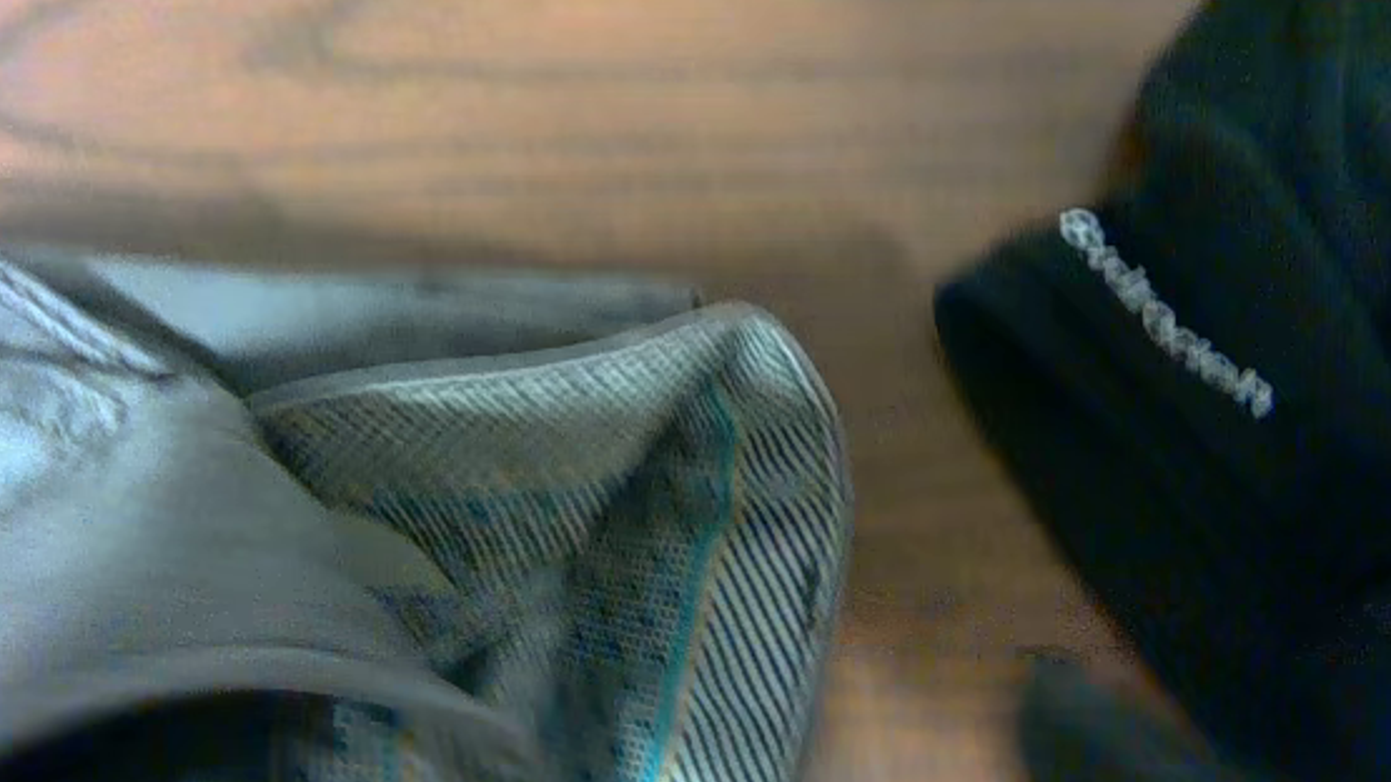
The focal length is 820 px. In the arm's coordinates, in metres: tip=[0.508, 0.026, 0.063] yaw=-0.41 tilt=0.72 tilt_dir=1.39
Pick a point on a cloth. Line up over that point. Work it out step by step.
Cloth: at (1201, 337)
Spot straight below the gripper: (705, 682)
Offset right in the image ≈ 0.095 m
Offset up in the image ≈ 0.063 m
Image right, in the arm's axes = (cos(yaw), sin(yaw)) = (cos(-0.41), sin(-0.41)) = (0.917, -0.399)
Image up, in the arm's axes = (-sin(yaw), cos(yaw)) = (0.399, 0.917)
Move = offset right * image right + offset up * image up = 0.095 * (0.917, -0.399) + 0.063 * (0.399, 0.917) = (0.112, 0.020) m
New position = tip + move = (0.508, 0.026) + (0.112, 0.020) = (0.620, 0.046) m
Length of the move = sqrt(0.112^2 + 0.020^2) = 0.114 m
Lined up before the move (within 0.02 m)? 0.114 >= 0.02, so no
